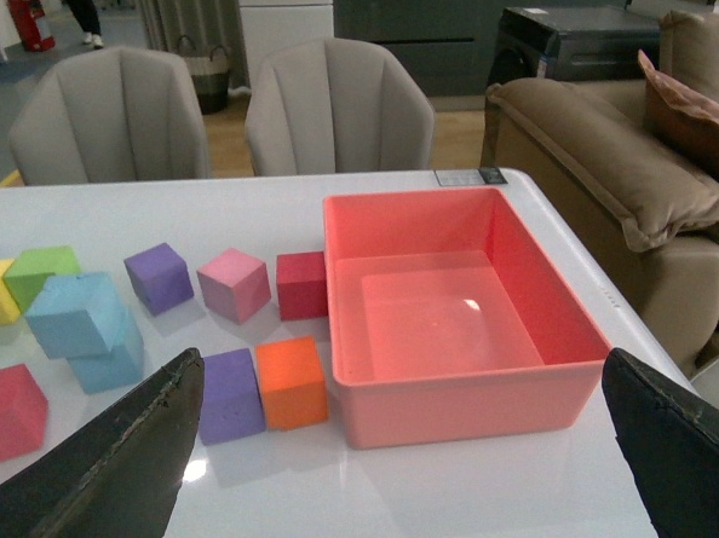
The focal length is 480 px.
Should the jaws be shifted right to match up with the blue block at (74, 317)?
A) Yes B) No
B)
How much reach is still needed along the approach axis to get level with the blue block at (74, 317)?
A) 10.7 inches B) 17.3 inches C) 28.1 inches D) 6.6 inches
A)
